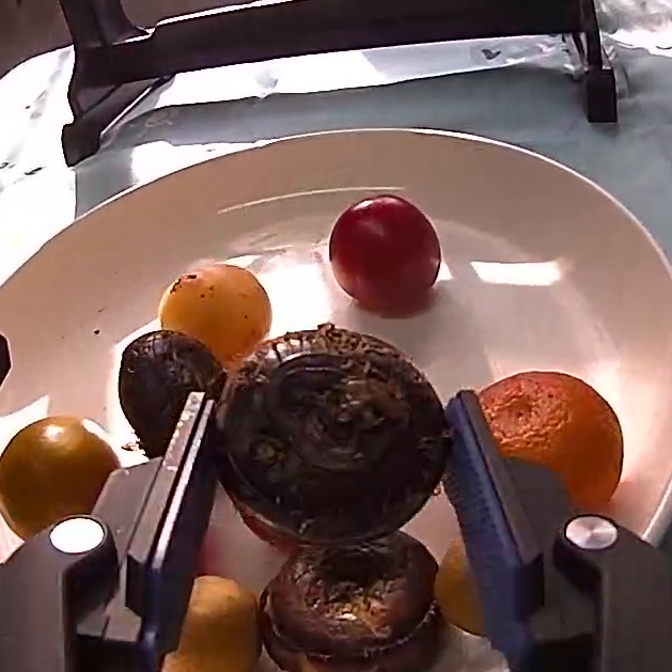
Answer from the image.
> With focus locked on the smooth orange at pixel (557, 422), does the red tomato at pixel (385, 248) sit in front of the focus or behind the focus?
Behind the focus
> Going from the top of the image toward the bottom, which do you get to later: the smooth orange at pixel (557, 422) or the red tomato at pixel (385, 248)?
The smooth orange
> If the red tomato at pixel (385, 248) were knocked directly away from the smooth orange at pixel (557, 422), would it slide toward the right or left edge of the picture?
Left
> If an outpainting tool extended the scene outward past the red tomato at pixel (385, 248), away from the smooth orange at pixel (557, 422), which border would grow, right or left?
Left
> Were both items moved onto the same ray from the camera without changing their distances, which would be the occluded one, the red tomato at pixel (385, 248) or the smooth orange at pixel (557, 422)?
The red tomato
